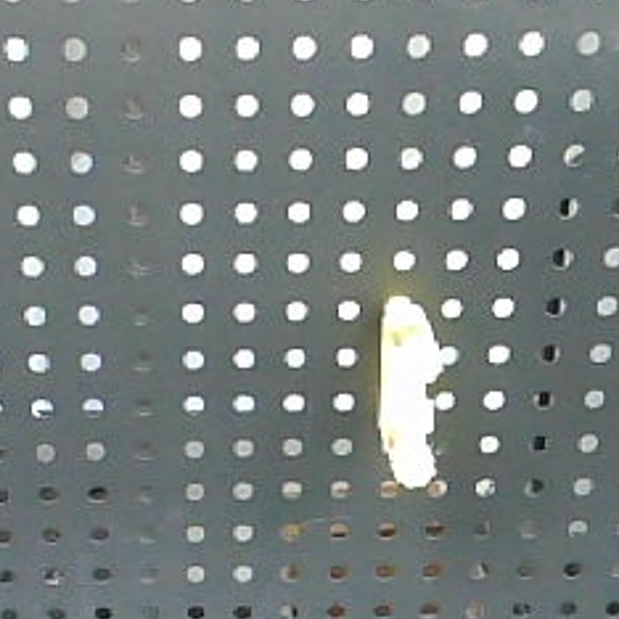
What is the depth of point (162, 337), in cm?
39.8
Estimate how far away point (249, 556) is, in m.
0.434
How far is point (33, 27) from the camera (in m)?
0.354
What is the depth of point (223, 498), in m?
0.425
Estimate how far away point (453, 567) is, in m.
0.434
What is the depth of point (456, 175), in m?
0.378
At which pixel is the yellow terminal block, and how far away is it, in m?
(406, 413), 0.367 m
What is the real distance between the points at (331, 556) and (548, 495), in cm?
7.4
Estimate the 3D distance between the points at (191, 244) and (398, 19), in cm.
8.6
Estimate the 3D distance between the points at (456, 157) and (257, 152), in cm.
5.7
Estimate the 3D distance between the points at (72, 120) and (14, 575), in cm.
15.4
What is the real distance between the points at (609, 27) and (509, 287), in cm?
7.8
